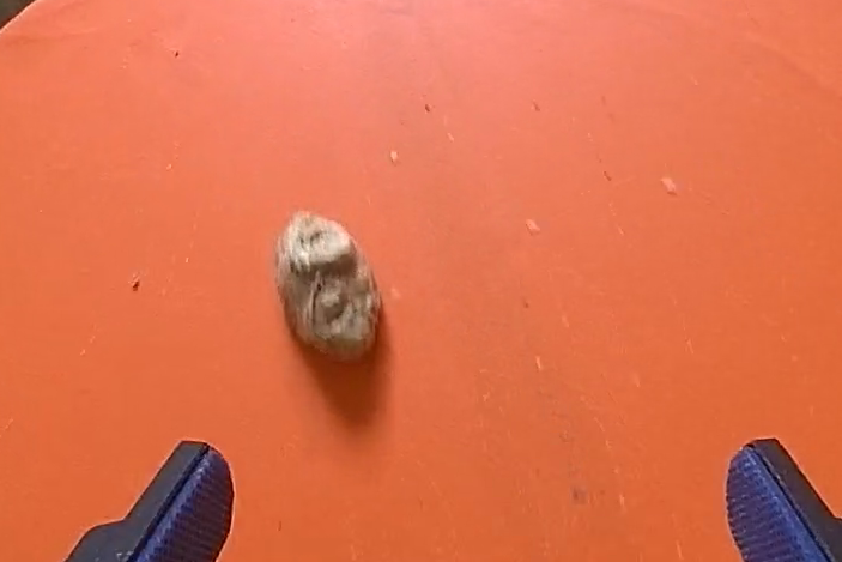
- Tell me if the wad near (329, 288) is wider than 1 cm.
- yes
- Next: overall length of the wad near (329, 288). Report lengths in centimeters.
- 4 cm
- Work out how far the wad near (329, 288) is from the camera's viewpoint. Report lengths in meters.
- 0.17 m
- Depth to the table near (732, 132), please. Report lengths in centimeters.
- 20 cm
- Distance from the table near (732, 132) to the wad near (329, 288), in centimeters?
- 12 cm
